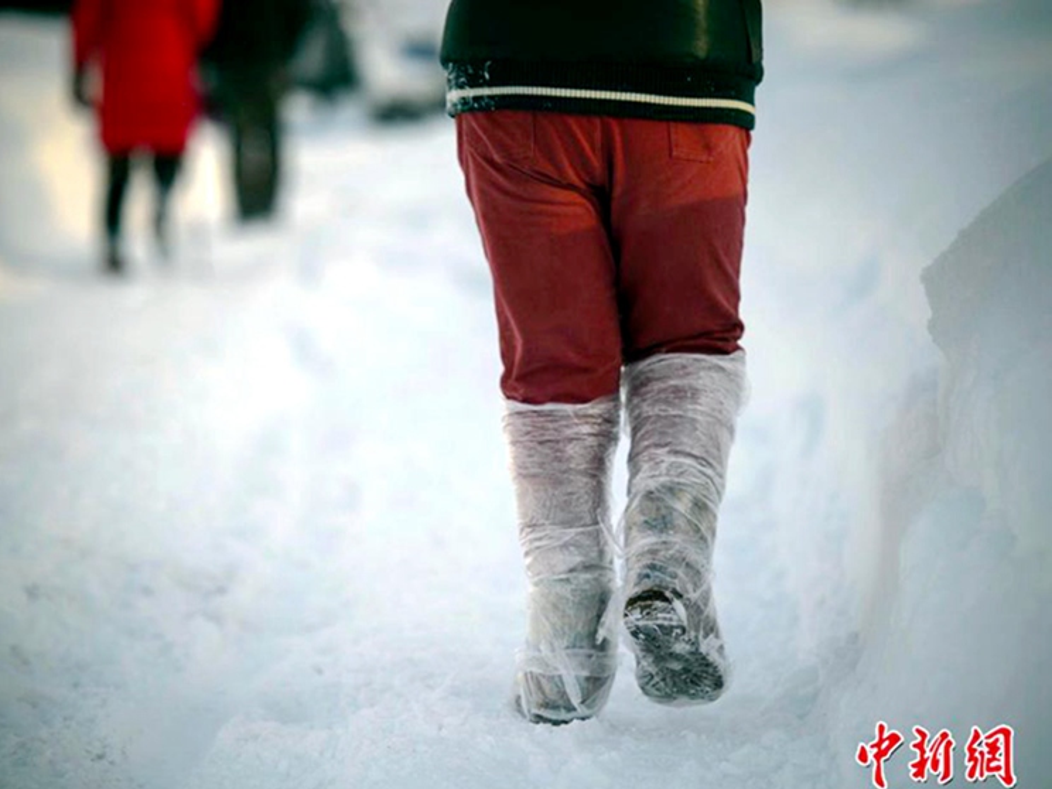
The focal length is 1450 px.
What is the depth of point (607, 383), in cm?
203.5
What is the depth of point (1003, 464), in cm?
184.3
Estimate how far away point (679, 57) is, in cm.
193.1
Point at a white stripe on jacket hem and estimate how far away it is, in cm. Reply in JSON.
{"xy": [600, 96], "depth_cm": 194.2}
